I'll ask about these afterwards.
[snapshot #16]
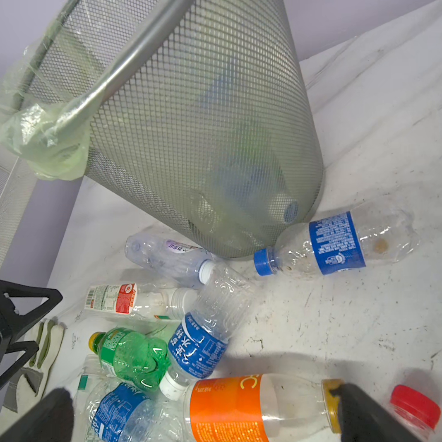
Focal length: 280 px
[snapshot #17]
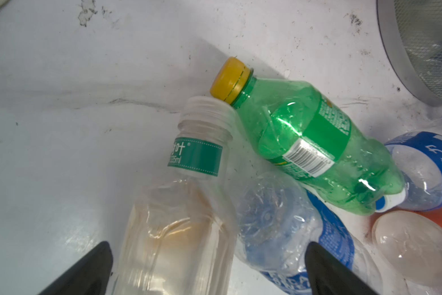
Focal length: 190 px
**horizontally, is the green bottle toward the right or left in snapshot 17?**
right

